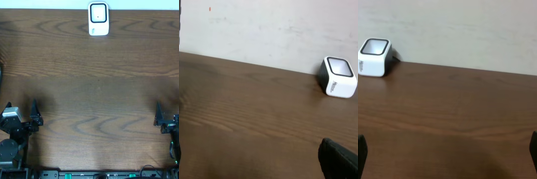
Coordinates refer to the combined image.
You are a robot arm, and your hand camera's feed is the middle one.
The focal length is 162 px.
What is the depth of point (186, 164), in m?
0.25
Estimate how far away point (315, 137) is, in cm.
33.5
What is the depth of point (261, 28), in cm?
54.3
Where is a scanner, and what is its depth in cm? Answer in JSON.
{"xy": [338, 77], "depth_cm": 46.5}
